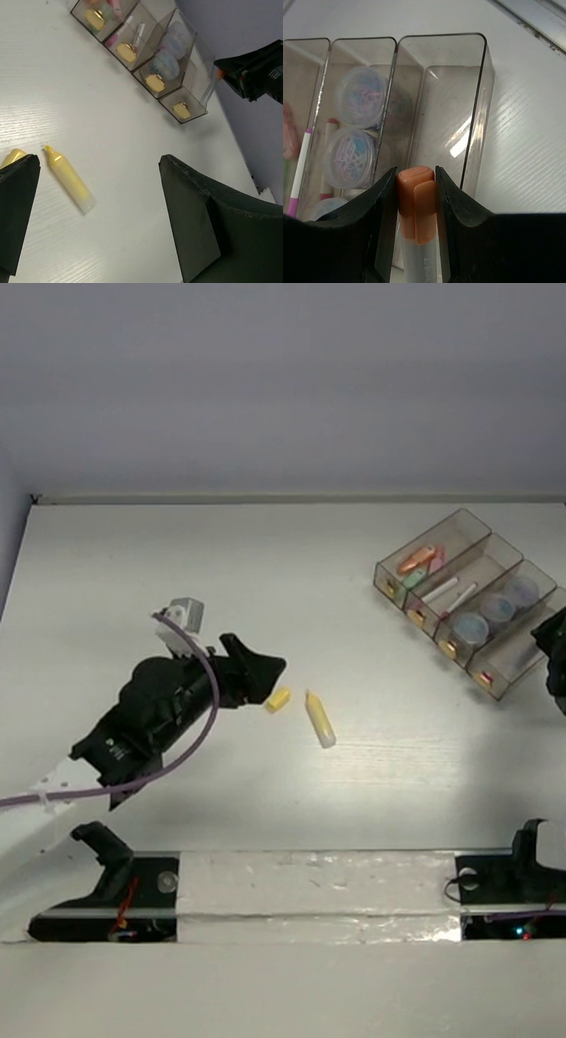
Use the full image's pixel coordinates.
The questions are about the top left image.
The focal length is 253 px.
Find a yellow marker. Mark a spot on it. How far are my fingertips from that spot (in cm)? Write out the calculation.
Where the fingertips would meet: pixel (99, 159), depth ≈ 14.9 cm
Yellow marker: pixel (69, 180), depth ≈ 32.6 cm
Ahead = object depth − fingertip depth = 32.6 − 14.9 = 17.7 cm
Right of the fingertips ≈ -4.5 cm
Down from the fingertips ≈ 4.6 cm
Straight-line distance = √(ahead² + right² + down²) = √(17.7² + (-4.5)² + 4.6²) = 18.8 cm
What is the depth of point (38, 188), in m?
0.306
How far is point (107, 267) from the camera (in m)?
0.327
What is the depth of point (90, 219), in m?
0.336
